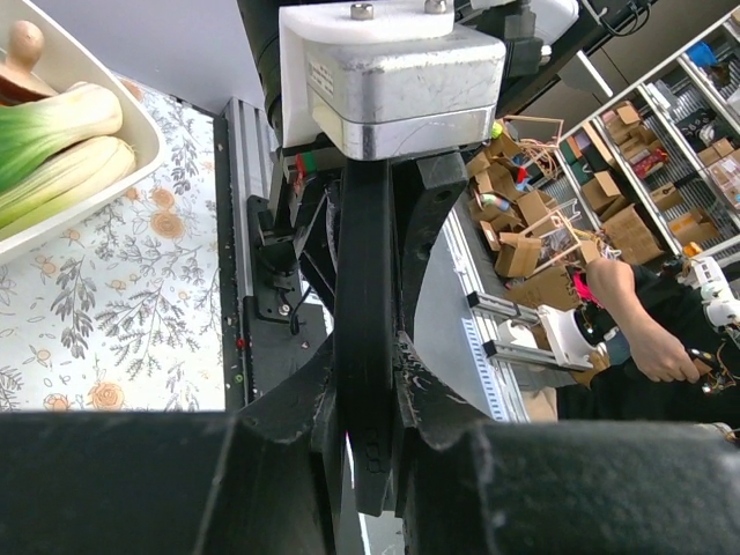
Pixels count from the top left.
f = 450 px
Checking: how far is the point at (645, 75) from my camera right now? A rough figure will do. approx. 147 in
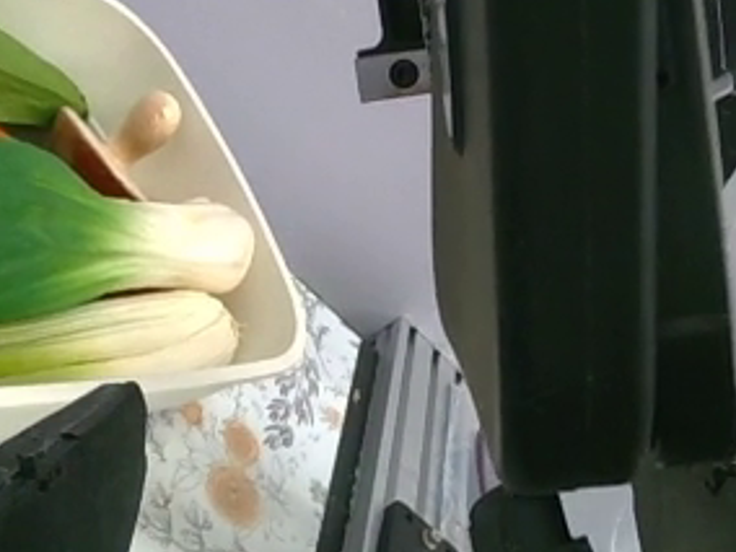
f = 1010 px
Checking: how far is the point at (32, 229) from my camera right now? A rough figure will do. approx. 17 in
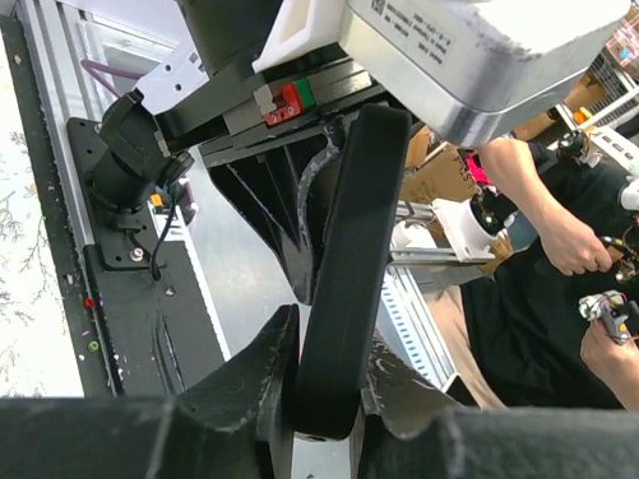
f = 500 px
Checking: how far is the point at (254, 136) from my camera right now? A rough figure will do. approx. 6 in
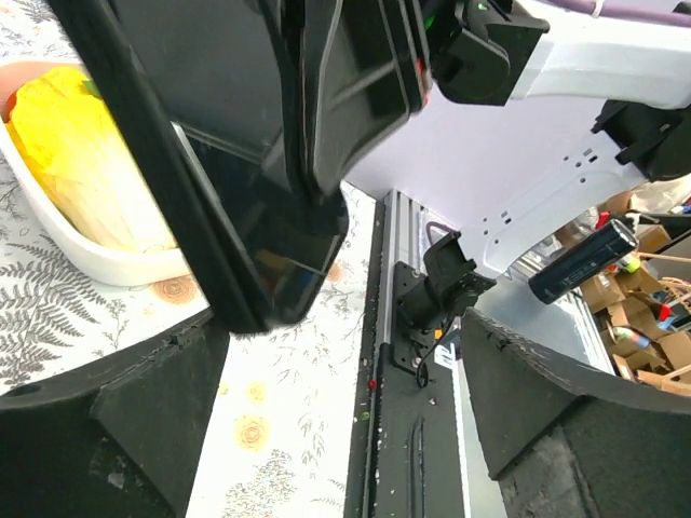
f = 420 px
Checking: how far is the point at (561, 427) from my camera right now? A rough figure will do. approx. 3 in
